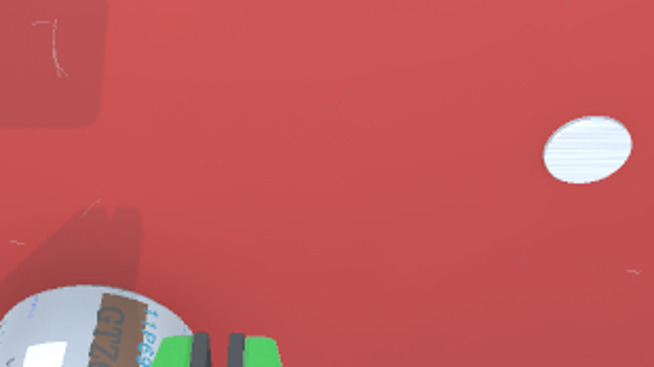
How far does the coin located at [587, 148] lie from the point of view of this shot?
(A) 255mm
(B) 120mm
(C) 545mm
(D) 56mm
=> A
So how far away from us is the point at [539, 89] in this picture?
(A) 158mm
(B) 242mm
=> B
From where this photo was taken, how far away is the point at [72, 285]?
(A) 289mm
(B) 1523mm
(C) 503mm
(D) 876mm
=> A
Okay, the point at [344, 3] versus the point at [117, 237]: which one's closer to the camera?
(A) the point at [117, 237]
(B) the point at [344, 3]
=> B
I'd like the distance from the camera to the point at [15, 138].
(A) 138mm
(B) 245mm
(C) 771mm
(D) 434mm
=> B
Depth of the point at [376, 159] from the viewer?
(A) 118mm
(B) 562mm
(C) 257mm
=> C
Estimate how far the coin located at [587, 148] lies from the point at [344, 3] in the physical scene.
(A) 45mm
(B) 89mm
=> B
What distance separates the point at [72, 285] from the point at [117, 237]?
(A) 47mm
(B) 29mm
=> B
